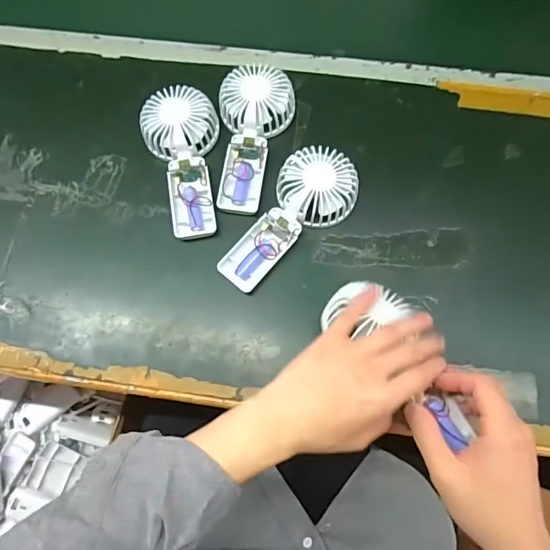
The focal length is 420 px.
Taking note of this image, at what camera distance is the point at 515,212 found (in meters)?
0.466

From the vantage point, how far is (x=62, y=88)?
1.724 ft

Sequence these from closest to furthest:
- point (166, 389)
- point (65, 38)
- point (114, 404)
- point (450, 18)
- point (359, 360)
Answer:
point (359, 360), point (166, 389), point (65, 38), point (114, 404), point (450, 18)

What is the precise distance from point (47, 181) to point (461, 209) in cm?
47.3

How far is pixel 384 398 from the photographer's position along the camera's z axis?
32.3 cm

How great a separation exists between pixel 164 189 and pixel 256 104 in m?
0.140

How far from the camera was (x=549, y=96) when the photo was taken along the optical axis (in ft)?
1.644

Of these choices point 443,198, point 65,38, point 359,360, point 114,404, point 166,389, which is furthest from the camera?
point 114,404

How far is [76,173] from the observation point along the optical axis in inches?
19.53

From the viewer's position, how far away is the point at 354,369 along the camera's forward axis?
32.9 cm

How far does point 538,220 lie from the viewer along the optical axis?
1.529 ft

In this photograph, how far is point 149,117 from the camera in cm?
47.9

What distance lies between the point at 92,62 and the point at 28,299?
0.309 meters

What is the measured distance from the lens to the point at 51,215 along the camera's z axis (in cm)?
48.1

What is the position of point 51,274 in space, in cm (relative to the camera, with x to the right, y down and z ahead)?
(-24.6, 0.0, 46.5)

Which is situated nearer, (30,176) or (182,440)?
(182,440)

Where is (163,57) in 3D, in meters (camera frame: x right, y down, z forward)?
(-0.142, -0.278, 0.540)

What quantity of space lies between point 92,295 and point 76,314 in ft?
0.083

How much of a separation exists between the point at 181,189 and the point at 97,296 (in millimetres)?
147

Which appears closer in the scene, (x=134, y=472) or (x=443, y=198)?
(x=134, y=472)

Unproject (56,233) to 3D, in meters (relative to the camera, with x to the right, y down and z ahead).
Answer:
(-0.246, -0.047, 0.476)

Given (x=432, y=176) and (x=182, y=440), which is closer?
(x=182, y=440)

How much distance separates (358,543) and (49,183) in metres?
0.523
